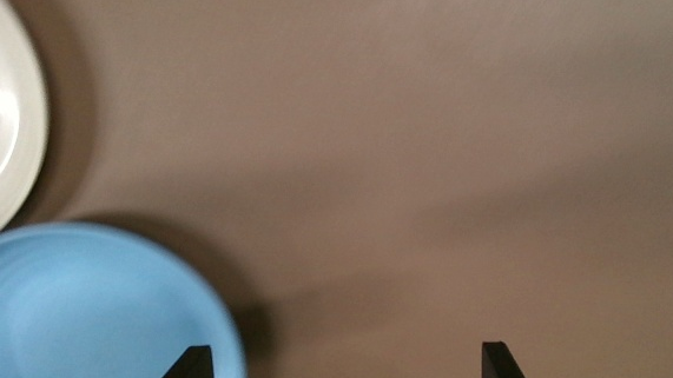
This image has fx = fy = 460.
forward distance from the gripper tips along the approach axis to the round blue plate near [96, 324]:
120 mm.
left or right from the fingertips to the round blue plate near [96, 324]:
Left.
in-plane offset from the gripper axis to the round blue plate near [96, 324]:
168 mm left and 44 mm down.
